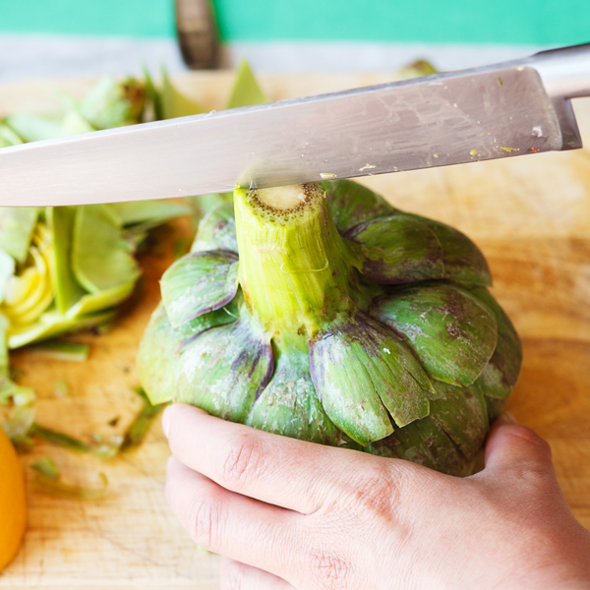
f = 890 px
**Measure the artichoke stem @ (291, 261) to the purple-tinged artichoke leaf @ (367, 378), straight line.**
0.038 meters

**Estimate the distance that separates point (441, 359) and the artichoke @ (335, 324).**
0.031 meters

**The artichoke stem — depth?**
0.244 meters

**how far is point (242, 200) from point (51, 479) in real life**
0.142 meters

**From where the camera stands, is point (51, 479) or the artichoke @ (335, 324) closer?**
the artichoke @ (335, 324)

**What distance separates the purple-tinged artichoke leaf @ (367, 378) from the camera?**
0.246 meters

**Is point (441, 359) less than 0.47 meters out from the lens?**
yes

